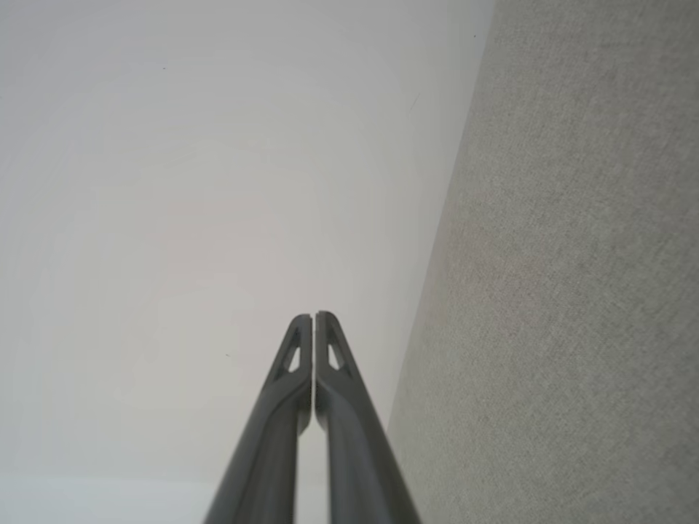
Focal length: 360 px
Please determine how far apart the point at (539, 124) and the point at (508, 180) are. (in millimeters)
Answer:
44 mm or so.
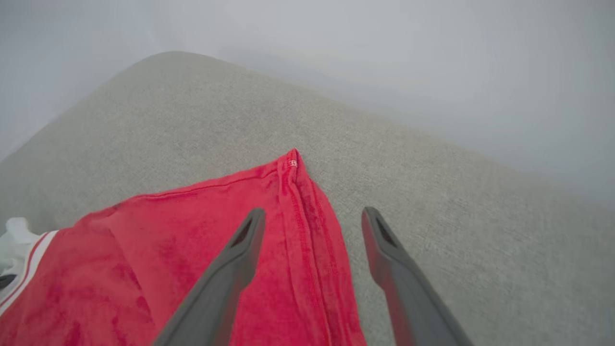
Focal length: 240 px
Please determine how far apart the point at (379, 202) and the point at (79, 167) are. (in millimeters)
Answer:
361 mm or so.
